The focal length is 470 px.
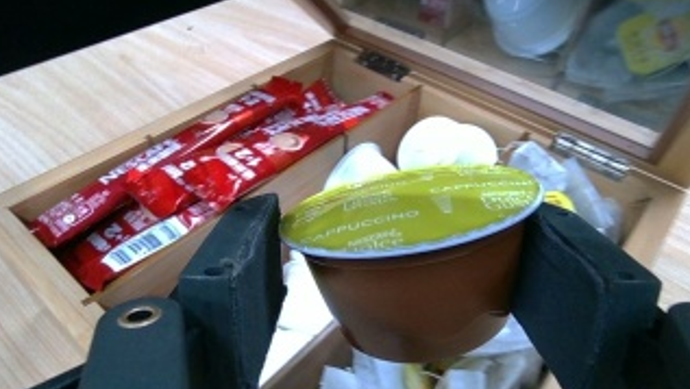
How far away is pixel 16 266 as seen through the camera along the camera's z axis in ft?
0.586

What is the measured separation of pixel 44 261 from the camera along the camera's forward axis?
17.9 cm

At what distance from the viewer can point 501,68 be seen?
0.858ft

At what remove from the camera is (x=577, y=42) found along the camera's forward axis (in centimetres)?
23.3

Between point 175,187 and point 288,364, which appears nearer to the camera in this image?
point 288,364

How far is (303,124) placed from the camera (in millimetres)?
248

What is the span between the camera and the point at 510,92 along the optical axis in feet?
0.837

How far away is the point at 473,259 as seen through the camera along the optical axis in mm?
72

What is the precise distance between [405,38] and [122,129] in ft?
0.743

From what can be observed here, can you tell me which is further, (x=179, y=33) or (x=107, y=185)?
(x=179, y=33)

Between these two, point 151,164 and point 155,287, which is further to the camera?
point 151,164

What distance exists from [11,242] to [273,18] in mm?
399

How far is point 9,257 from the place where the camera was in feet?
0.595

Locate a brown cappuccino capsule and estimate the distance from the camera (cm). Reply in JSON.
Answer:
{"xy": [416, 259], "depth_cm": 6.9}

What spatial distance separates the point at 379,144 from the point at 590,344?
8.51 inches

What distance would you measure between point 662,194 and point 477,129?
3.69 inches

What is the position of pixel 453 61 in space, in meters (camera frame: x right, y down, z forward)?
(0.063, -0.076, 0.274)

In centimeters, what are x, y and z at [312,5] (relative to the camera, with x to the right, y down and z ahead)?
(-1.8, -10.3, 26.3)
